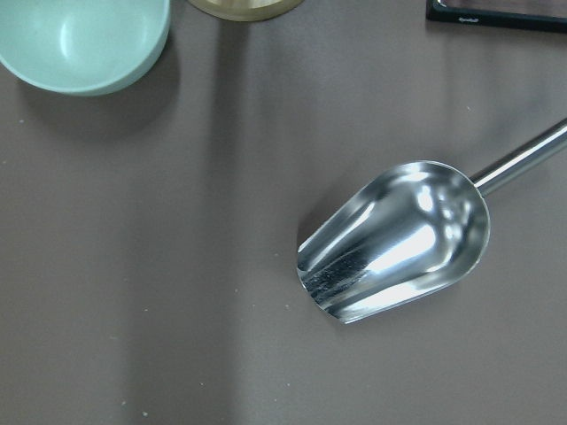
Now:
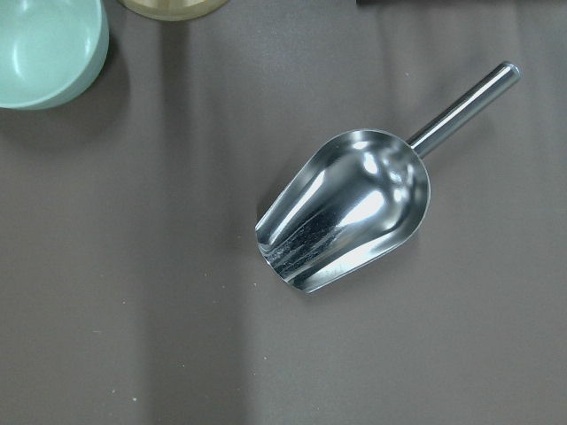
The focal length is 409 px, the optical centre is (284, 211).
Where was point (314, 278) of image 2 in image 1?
[351, 308]
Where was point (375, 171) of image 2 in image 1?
[429, 205]
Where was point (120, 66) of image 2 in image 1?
[172, 61]
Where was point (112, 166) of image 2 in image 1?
[150, 165]
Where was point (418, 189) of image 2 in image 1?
[474, 229]
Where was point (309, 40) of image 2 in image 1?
[372, 60]
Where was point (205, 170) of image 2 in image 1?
[248, 181]
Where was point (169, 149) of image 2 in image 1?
[213, 154]
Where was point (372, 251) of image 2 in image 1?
[416, 289]
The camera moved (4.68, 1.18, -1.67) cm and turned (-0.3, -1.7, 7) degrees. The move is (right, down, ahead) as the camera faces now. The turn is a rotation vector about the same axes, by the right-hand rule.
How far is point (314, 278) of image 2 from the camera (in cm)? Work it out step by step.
In image 1: (351, 308)
Lens distortion: small
Corrected for the turn = (351, 308) rotated by (0.3, 1.7, -7) degrees = (375, 297)
Parallax in x = 375 − 314 = 61 px
Pixels from centre = 375 − 284 = 91 px
Depth = (focal length × move right − pixels from centre × move ahead) / parallax = (409 × 4.68 − 91 × (-1.67)) / 61 = (1914.12 − (-151.97)) / 61 = 2066.09 / 61 = 33.9 cm
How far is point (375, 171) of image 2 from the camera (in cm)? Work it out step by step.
In image 1: (429, 205)
Lens distortion: small
Corrected for the turn = (429, 205) rotated by (0.3, 1.7, -7) degrees = (441, 184)
Parallax in x = 441 − 375 = 66 px
Pixels from centre = 441 − 284 = 157 px
Depth = (focal length × move right − pixels from centre × move ahead) / parallax = (409 × 4.68 − 157 × (-1.67)) / 66 = (1914.12 − (-262.19)) / 66 = 2176.31 / 66 = 33.0 cm
